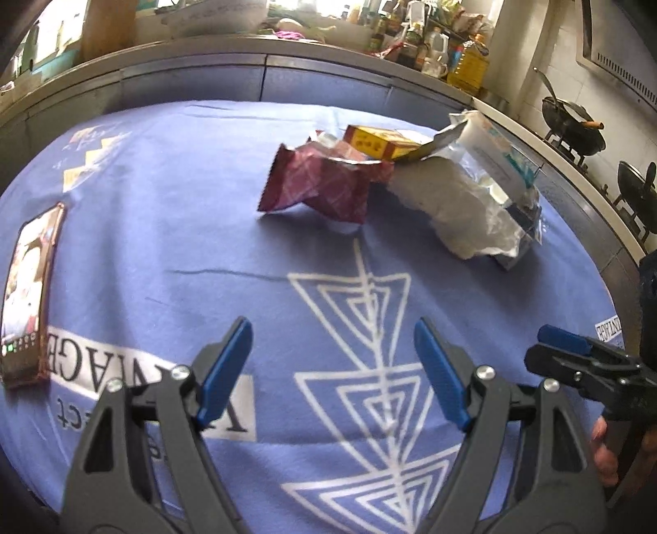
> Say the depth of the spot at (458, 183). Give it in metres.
That's 0.189 m.
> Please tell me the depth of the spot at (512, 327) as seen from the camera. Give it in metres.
Roughly 0.166 m from the viewpoint.
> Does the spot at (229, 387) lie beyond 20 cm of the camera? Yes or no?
No.
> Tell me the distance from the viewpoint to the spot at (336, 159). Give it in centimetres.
16.2 cm.
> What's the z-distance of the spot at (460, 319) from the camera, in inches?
The camera is 6.3 in from the spot at (460, 319).
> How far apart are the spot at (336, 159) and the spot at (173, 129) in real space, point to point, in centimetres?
Estimated: 24.8 cm.
